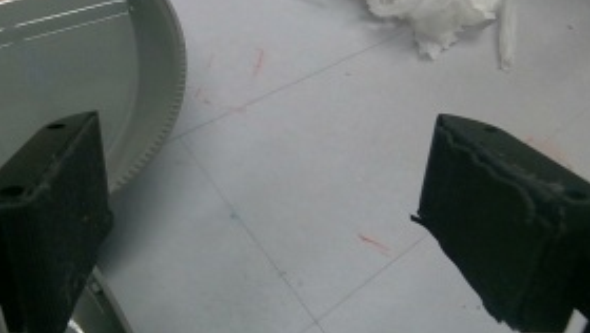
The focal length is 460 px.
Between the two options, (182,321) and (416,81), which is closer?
(182,321)

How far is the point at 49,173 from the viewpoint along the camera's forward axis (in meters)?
0.07

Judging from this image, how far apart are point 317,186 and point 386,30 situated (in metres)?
0.12

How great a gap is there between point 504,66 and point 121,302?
23.3 centimetres

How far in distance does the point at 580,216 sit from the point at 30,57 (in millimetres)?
205

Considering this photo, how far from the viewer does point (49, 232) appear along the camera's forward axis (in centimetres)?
7.0

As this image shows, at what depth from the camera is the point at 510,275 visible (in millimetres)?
84

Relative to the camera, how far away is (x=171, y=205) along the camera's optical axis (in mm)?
172

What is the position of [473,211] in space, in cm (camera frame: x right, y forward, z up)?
(3.4, 9.3, -0.9)

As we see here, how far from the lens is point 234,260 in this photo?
16.7 cm

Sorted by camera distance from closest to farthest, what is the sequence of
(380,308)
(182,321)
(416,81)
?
1. (182,321)
2. (380,308)
3. (416,81)

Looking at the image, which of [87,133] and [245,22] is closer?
[87,133]

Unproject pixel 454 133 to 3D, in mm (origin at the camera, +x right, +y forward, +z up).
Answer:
(32, 98, 6)

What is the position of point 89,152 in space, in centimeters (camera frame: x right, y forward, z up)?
(-4.2, 8.8, 0.3)

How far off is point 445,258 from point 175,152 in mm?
117

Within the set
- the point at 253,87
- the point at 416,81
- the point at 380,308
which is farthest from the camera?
the point at 416,81

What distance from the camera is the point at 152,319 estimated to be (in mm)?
147

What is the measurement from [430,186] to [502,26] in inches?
8.66

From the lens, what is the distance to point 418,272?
18.3 centimetres

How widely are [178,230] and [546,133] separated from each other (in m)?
0.19

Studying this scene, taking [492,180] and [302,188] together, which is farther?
[302,188]

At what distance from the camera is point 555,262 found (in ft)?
0.26

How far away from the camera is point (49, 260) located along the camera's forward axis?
2.73 inches
